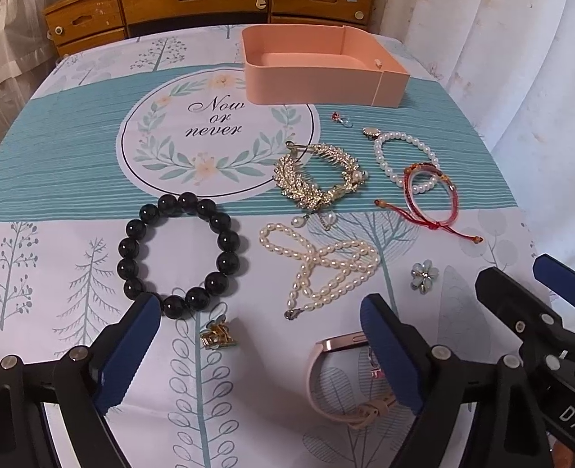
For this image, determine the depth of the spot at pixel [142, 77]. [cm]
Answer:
28.0 centimetres
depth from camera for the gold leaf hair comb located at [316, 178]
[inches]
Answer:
8.8 inches
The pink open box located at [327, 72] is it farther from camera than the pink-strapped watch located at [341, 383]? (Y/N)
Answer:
Y
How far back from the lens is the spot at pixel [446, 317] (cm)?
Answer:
17.7 centimetres
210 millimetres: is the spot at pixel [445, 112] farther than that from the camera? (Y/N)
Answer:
Y
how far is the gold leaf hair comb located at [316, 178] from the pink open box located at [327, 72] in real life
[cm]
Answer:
11.3 centimetres
